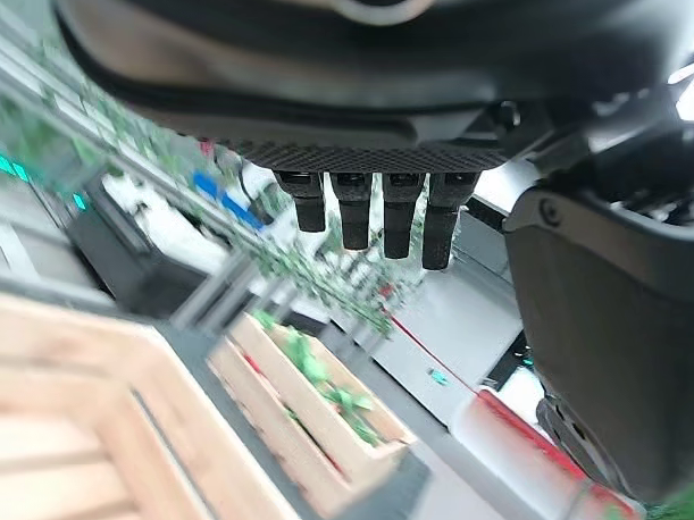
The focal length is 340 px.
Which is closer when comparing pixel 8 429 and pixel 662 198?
pixel 662 198

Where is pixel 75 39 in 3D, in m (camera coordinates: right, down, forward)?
(-0.034, -0.028, 0.047)

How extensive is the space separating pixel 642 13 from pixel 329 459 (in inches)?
26.49

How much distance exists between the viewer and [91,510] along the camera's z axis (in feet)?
1.163

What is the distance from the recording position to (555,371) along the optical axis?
72mm

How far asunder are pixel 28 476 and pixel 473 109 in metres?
0.498

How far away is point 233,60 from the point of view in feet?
0.153

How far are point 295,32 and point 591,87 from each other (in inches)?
1.57

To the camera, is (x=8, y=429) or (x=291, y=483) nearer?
(x=8, y=429)

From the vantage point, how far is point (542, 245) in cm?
6.3

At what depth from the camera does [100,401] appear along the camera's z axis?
1.423ft

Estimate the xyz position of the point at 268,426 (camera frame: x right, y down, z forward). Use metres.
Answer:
(-0.148, 0.317, 0.658)

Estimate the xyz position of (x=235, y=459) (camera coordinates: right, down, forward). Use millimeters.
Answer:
(-119, 215, 374)

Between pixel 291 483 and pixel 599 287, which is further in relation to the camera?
pixel 291 483

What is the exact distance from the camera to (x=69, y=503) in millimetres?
346

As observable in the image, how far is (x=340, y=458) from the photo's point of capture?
58.7cm

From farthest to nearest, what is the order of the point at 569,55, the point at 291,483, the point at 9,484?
the point at 291,483, the point at 9,484, the point at 569,55

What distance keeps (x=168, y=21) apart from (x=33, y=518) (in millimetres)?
455

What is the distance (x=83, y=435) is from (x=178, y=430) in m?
0.121

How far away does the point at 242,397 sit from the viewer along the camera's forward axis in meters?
0.706

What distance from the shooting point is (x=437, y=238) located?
16.8 centimetres

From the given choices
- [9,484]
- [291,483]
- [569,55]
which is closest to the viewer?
[569,55]
